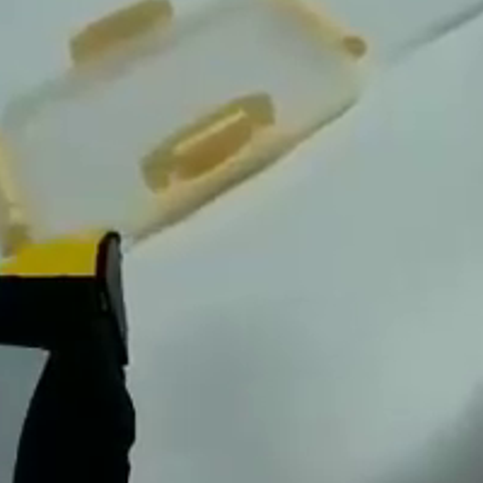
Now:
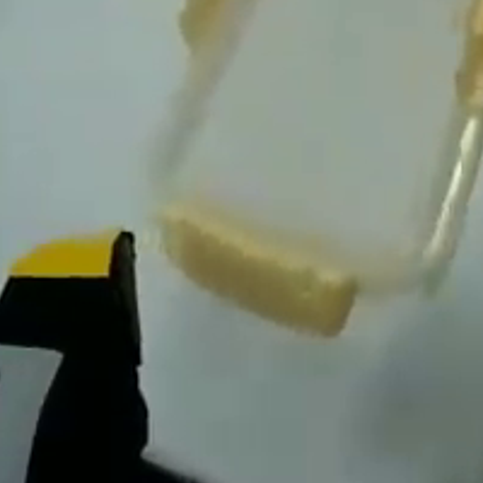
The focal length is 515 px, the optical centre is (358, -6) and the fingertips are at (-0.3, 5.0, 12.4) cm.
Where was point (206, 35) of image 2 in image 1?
[88, 62]
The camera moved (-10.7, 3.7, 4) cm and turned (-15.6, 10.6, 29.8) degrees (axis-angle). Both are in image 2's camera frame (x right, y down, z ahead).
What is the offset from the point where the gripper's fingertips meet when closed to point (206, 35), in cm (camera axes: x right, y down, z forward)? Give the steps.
In image 1: (88, 62)
Lens distortion: too large to triangulate
Depth by eye: about 18.5 cm
Right of the camera = (x - centre x) * depth / focal length = (206 - 358) * 18.5 / 515 = -5.5 cm
Down from the camera = (y - centre y) * depth / focal length = (35 - (-6)) * 18.5 / 515 = 1.5 cm
From the fingertips = (right, down, depth) - fingertips = (-5.5, 1.5, 18.5) - (-0.3, 5.0, 12.4) = (-5.2, -3.5, 6.1) cm
Would closing now pinch that exact spot? no
